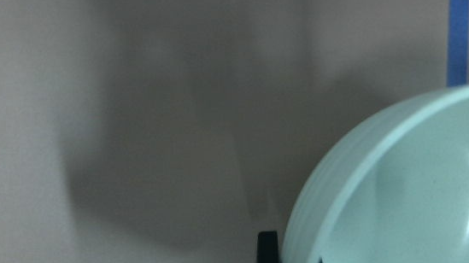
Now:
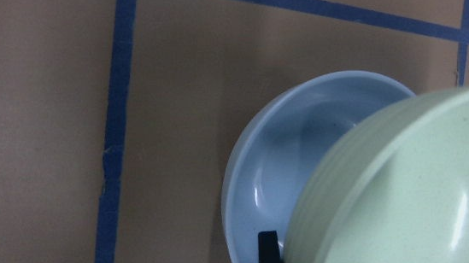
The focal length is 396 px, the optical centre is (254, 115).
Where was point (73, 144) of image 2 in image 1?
out of view
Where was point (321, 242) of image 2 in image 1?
moved
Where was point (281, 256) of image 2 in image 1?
on the gripper
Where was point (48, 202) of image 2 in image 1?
out of view
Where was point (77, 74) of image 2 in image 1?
out of view
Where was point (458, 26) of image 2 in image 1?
out of view
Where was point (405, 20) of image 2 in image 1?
out of view
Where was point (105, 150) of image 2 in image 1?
out of view
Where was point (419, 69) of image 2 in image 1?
out of view
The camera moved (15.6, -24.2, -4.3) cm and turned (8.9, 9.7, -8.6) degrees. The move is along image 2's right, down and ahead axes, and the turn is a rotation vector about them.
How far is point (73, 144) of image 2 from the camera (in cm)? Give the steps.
Match in image 1: out of view, so can't triangulate
Depth by eye ≈ 20.4 cm
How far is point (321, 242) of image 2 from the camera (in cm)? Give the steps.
Match in image 1: it moved, so can't triangulate
Depth by eye ≈ 11.3 cm
